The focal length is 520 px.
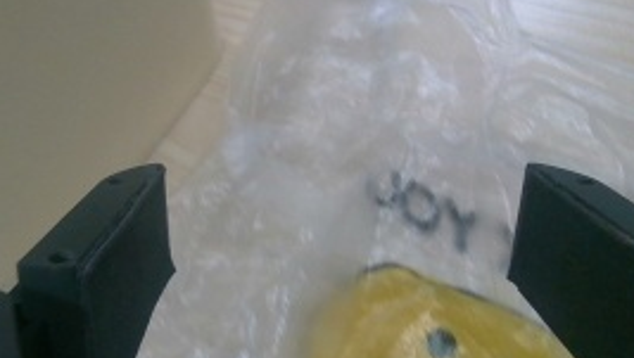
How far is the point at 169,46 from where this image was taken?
0.600 feet

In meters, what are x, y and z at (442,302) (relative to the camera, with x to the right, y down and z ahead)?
(0.037, 0.036, 0.157)

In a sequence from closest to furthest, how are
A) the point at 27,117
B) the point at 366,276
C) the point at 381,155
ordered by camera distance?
the point at 27,117 < the point at 366,276 < the point at 381,155

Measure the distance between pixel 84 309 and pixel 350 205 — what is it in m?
0.12

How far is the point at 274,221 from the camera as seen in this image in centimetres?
17.8

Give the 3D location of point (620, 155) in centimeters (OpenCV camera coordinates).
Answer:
(10.6, -0.8, 18.4)

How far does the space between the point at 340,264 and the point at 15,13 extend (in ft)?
0.38

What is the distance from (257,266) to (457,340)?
65 mm

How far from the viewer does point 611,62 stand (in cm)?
20.8

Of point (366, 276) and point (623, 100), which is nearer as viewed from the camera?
point (366, 276)

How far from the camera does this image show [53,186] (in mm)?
161

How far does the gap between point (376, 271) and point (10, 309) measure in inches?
4.65

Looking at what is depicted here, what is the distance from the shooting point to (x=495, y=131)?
193 mm

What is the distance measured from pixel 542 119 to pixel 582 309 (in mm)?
126

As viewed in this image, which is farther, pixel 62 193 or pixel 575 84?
pixel 575 84

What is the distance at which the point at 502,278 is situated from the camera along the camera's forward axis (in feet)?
0.54

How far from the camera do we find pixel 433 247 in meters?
0.17

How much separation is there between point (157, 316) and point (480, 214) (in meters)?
0.11

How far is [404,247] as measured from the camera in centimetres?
17.0

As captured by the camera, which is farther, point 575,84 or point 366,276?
point 575,84

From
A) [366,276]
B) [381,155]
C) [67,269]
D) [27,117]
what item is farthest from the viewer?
[381,155]

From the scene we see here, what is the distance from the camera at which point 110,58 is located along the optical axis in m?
0.16

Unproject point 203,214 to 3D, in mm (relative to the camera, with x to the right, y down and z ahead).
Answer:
(-40, 12, 182)
